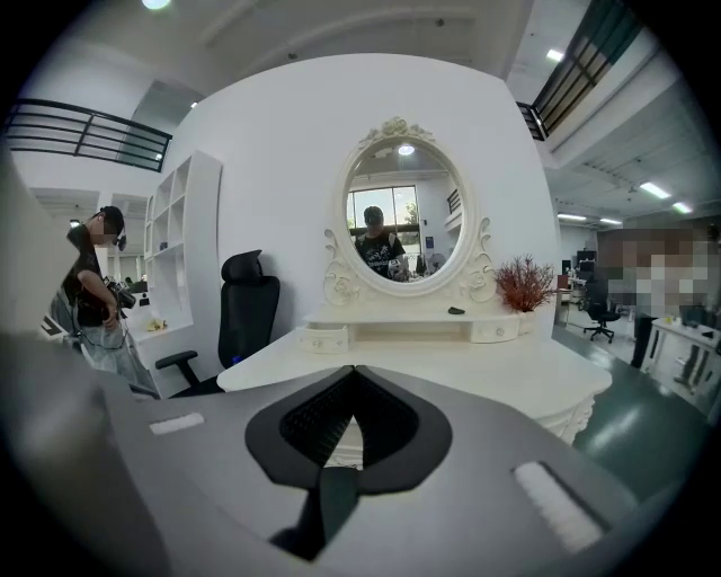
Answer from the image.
Input: What's the distance to the spot at pixel (292, 348) from the camera position?
Output: Roughly 538 mm.
Input: How far do you reckon the spot at pixel (318, 284) is from the spot at pixel (292, 348)?
Output: Roughly 327 mm.
Input: Are the camera and the spot at pixel (450, 200) separated by more than 330 mm?
Output: Yes.
Input: I need the actual distance from the spot at pixel (383, 313) to the spot at pixel (328, 325), not the on-screen one.
Output: Roughly 194 mm.
Input: If I drew a straight line from the spot at pixel (450, 200) to the spot at pixel (261, 381), how long would it be?
Output: Roughly 833 mm.
Input: I'm checking: the spot at pixel (263, 285) further than 440 mm from the camera?
Output: Yes.
Input: I need to know: is the spot at pixel (318, 284) nearer the camera than the spot at pixel (261, 381) is?
Output: No.
Input: Find the depth of the spot at pixel (328, 325).
Output: Roughly 563 mm.
